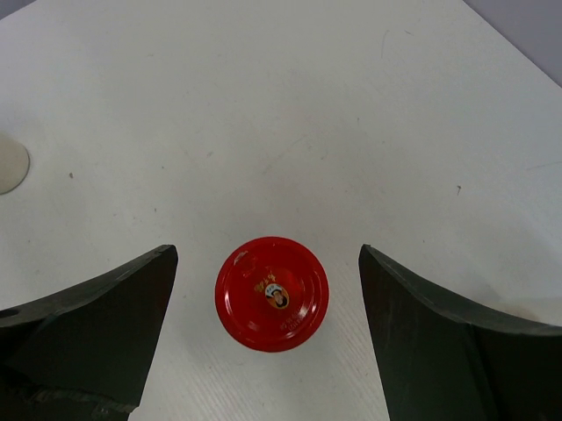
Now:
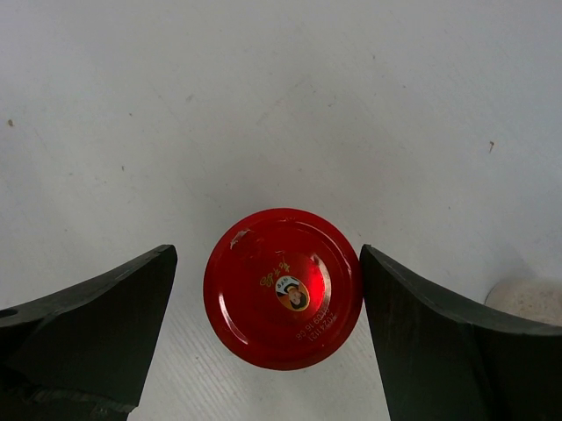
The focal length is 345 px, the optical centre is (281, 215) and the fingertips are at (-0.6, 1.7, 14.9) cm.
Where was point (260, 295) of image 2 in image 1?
[254, 297]
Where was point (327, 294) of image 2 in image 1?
[302, 297]
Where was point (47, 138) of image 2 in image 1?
[98, 186]
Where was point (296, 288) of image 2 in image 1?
[280, 292]
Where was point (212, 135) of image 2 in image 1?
[226, 183]
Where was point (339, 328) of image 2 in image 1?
[311, 321]
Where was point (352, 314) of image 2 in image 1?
[321, 312]
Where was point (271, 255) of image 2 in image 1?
[262, 269]
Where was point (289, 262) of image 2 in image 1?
[275, 274]
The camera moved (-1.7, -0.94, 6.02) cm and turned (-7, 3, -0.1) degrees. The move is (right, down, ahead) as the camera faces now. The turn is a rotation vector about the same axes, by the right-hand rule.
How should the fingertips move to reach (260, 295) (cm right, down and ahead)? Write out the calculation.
In image 1: (254, 297)
Lens distortion: small
With the camera's turn undone = (254, 297) rotated by (7, -3, 0.1) degrees = (236, 254)
Disparity in y = 254 − 295 = -41 px
Pixels from centre = 254 − 215 = 39 px
Depth = (focal length × move down − pixels from centre × move ahead) ÷ disparity = (345 × (-0.94) − 39 × 6.02) ÷ (-41) = (-324.3 − 234.78) ÷ (-41) = -559.08 ÷ (-41) = 13.6 cm
Right of the camera = (x − centre x) × depth ÷ focal length = (260 − 281) × 13.6 ÷ 345 = -0.8 cm
Down from the camera = (y − centre y) × depth ÷ focal length = (295 − 215) × 13.6 ÷ 345 = 3.2 cm
Offset = (right, down, depth) − fingertips = (-0.8, 3.2, 13.6) − (-0.6, 1.7, 14.9) = (-0.2, 1.5, -1.3) cm
Is that point where the fingertips would close? yes
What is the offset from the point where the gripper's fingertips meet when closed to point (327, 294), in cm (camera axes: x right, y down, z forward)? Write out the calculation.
In image 1: (302, 297)
Lens distortion: small
With the camera's turn undone = (302, 297) rotated by (7, -3, 0.1) degrees = (284, 253)
Disparity in x = 284 − 327 = -43 px
Pixels from centre = 284 − 281 = 3 px
Depth = (focal length × move right − pixels from centre × move ahead) ÷ disparity = (345 × (-1.7) − 3 × 6.02) ÷ (-43) = (-586.5 − 18.06) ÷ (-43) = -604.56 ÷ (-43) = 14.1 cm
Right of the camera = (x − centre x) × depth ÷ focal length = (327 − 281) × 14.1 ÷ 345 = 1.9 cm
Down from the camera = (y − centre y) × depth ÷ focal length = (294 − 215) × 14.1 ÷ 345 = 3.2 cm
Offset = (right, down, depth) − fingertips = (1.9, 3.2, 14.1) − (-0.6, 1.7, 14.9) = (2.5, 1.5, -0.8) cm
Is that point where the fingertips would close? maybe
